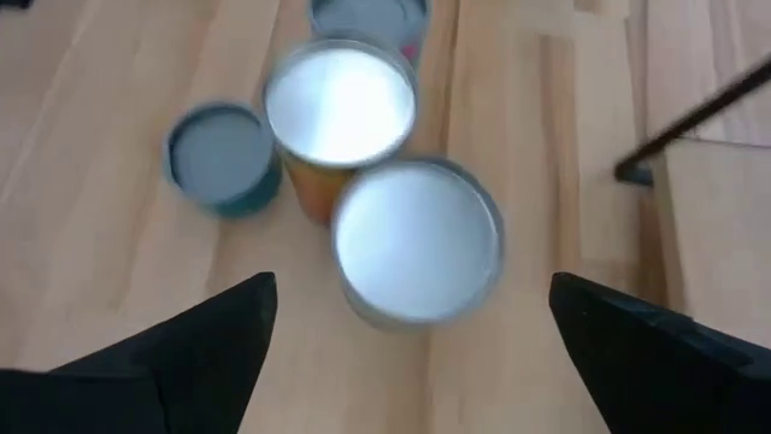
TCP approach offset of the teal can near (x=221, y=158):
13.4cm.
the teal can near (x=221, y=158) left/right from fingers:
Left: 10.8cm.
